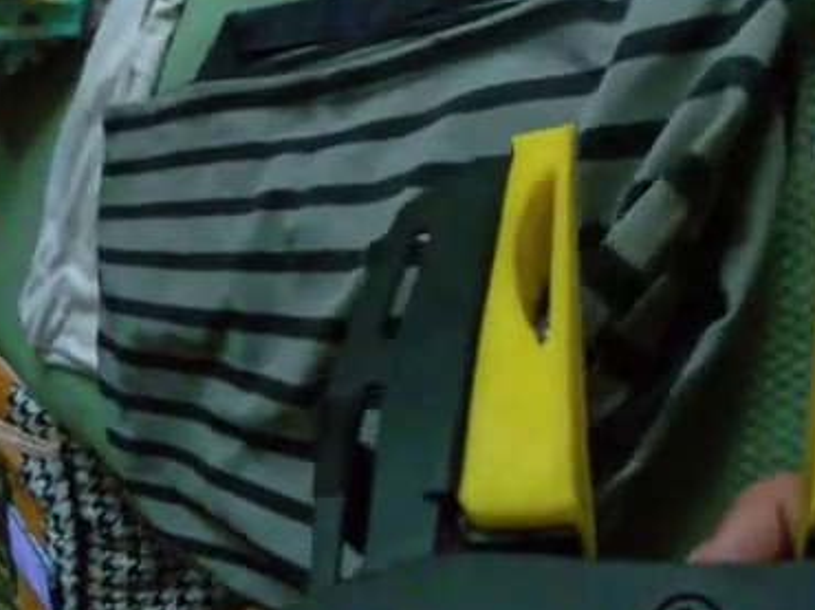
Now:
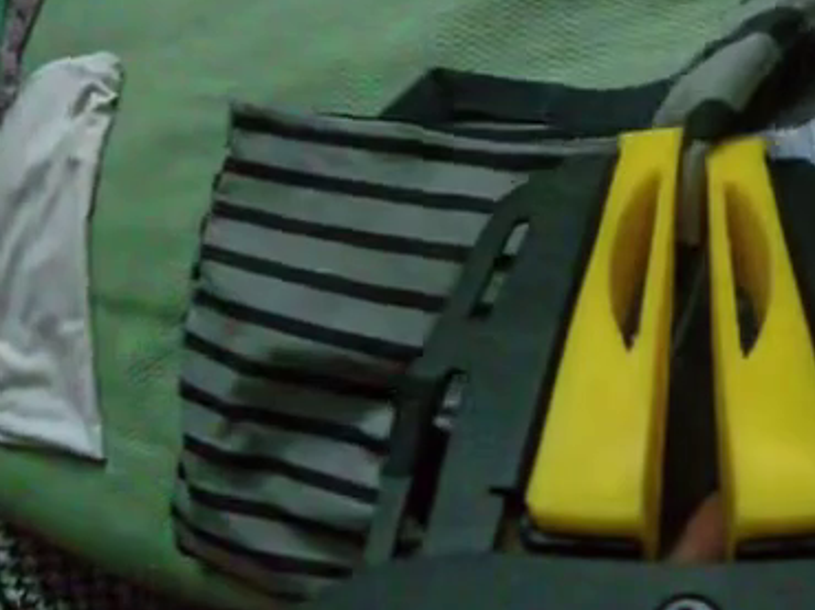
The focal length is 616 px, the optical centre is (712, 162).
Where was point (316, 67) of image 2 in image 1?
out of view
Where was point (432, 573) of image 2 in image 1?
on the gripper
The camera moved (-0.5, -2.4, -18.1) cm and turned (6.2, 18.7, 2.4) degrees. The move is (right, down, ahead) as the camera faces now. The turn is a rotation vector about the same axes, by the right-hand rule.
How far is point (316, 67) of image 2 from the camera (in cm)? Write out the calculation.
Same point in image 1: out of view, so can't triangulate
Estimated depth ≈ 47.0 cm
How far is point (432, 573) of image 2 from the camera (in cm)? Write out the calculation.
Same point in image 1: it moves with the camera, so can't triangulate
Estimated depth ≈ 4.8 cm
